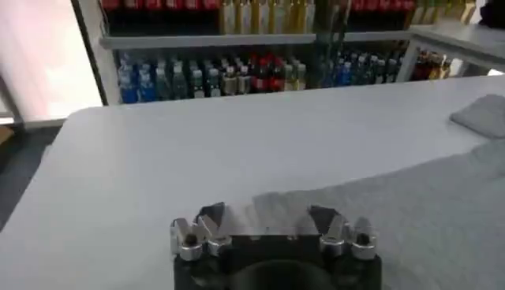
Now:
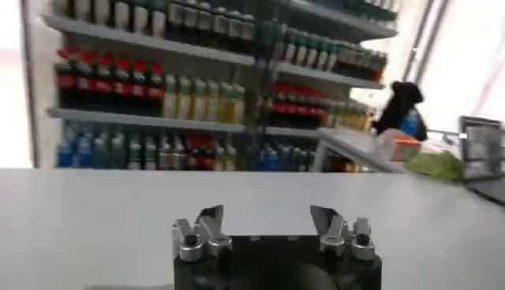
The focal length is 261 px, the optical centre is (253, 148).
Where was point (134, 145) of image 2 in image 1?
[195, 72]
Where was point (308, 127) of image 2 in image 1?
[393, 27]
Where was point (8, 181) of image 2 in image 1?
[119, 122]
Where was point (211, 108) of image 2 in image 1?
[275, 16]
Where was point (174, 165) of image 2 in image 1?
[240, 89]
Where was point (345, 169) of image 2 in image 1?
[429, 76]
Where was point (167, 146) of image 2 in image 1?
[231, 69]
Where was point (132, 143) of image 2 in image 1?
[192, 70]
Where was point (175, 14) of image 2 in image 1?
out of view
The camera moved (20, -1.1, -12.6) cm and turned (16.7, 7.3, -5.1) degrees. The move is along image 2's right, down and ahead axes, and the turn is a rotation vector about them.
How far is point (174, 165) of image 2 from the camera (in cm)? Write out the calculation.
In image 1: (240, 89)
Lens distortion: small
With the camera's turn undone = (240, 89) rotated by (-16.7, -7.3, 5.1) degrees = (209, 163)
Shift in x = 209 − 174 = 35 px
Pixels from centre = 209 − 253 = -44 px
Depth = (focal length × move right − pixels from centre × move ahead) ÷ shift = (261 × 20 − (-44) × (-12.6)) ÷ 35 = (5220 − 554.4) ÷ 35 = 4665.6 ÷ 35 = 133.3 cm
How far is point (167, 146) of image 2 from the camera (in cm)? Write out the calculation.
In image 1: (231, 69)
Lens distortion: small
With the camera's turn undone = (231, 69) rotated by (-16.7, -7.3, 5.1) degrees = (202, 144)
Shift in x = 202 − 167 = 35 px
Pixels from centre = 202 − 253 = -51 px
Depth = (focal length × move right − pixels from centre × move ahead) ÷ shift = (261 × 20 − (-51) × (-12.6)) ÷ 35 = (5220 − 642.6) ÷ 35 = 4577.4 ÷ 35 = 130.8 cm
